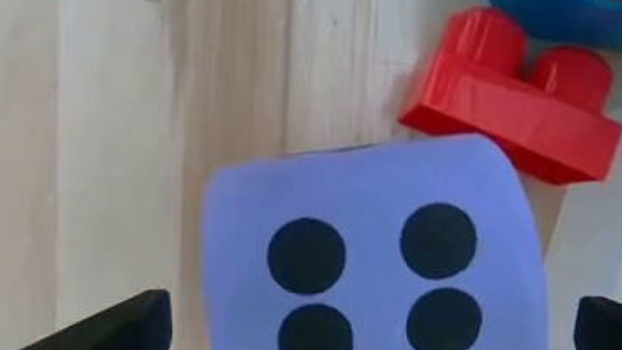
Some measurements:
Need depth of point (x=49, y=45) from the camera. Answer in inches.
Somewhere near 7.7 inches.
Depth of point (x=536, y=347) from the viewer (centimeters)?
12.5 centimeters.
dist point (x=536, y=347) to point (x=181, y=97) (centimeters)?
Approximately 13.8 centimeters.
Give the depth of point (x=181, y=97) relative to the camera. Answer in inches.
I'd estimate 7.8 inches.
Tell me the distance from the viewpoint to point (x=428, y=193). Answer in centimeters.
Roughly 12.1 centimeters.
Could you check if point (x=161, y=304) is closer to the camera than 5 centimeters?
No.
